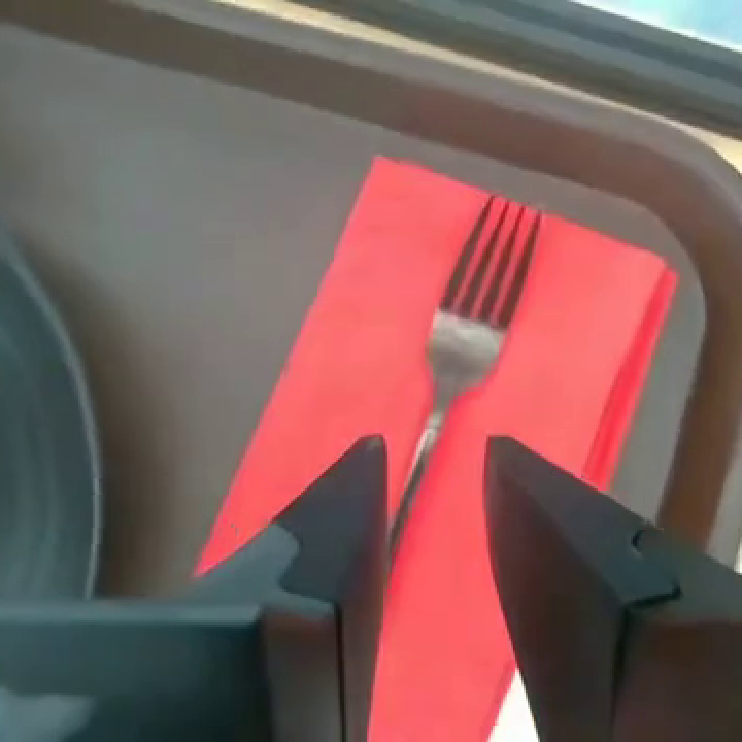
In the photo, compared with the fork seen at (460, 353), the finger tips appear lower.
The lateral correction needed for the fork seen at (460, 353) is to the right.
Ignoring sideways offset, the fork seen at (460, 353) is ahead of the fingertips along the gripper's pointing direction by 13.0 centimeters.
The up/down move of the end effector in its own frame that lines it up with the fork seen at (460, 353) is 2.3 centimeters down.
